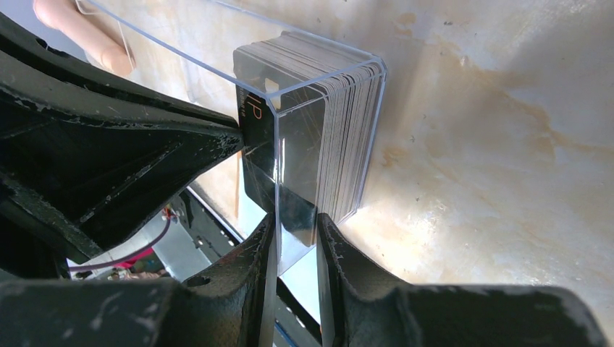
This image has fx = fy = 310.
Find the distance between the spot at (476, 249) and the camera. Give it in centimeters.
13.7 centimeters
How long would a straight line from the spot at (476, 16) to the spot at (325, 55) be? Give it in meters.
0.058 meters
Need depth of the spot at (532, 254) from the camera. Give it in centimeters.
12.0 centimeters
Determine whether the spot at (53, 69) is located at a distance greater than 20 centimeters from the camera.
no
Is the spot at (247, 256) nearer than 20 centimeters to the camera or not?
yes
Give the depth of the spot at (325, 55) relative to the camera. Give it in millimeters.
134 millimeters
